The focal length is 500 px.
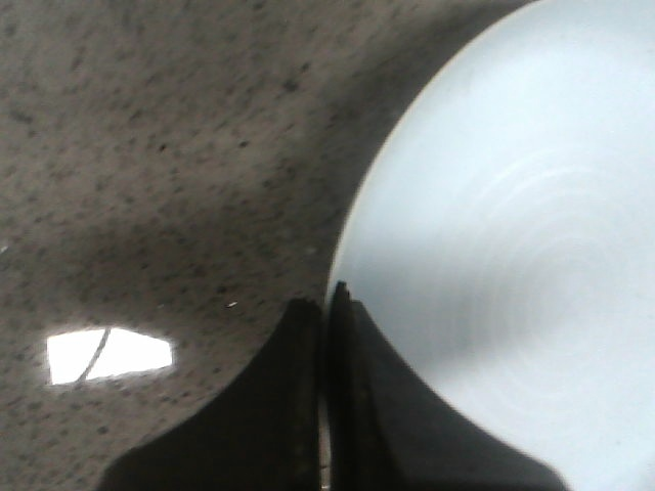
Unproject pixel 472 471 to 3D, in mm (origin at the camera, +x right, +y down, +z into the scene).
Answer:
(17, 29, 59)

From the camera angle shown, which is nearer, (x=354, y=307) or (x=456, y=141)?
(x=354, y=307)

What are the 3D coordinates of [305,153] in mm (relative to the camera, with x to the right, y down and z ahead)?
(-8, -23, 170)

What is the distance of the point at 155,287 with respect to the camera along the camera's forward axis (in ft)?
0.54

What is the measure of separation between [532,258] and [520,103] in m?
0.05

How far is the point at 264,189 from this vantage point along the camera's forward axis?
168 mm

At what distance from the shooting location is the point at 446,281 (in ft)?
0.52

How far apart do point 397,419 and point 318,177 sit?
0.361ft

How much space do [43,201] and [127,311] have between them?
1.69 inches

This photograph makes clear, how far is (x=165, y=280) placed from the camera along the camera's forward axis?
0.16 meters

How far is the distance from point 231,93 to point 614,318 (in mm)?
152

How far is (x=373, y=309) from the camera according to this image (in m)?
0.15

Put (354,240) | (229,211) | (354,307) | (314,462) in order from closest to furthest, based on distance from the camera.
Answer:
1. (314,462)
2. (354,307)
3. (354,240)
4. (229,211)

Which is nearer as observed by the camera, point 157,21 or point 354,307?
point 354,307

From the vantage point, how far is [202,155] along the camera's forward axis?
0.17 m

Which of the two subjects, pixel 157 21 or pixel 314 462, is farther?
pixel 157 21

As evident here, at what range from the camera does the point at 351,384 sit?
0.08 meters

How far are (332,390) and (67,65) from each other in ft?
0.42

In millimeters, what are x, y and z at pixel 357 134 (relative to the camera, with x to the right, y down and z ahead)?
(10, -30, 173)

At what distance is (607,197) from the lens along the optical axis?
169mm

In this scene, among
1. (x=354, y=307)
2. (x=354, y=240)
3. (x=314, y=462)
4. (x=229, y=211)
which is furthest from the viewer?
(x=229, y=211)

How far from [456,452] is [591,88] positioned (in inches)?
5.45

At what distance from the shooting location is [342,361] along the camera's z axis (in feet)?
0.31
